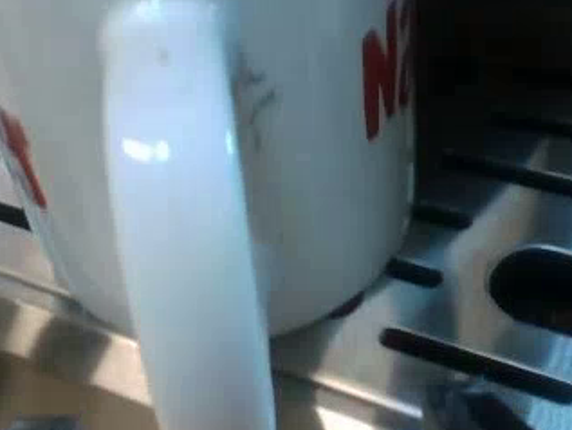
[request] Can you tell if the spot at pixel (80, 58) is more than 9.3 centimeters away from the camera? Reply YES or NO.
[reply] YES.
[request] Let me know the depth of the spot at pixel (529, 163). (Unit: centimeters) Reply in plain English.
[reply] The camera sees the spot at pixel (529, 163) at a depth of 23.5 centimeters.
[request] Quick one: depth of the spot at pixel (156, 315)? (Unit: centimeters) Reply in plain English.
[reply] From the look of it, the spot at pixel (156, 315) is 12.9 centimeters from the camera.
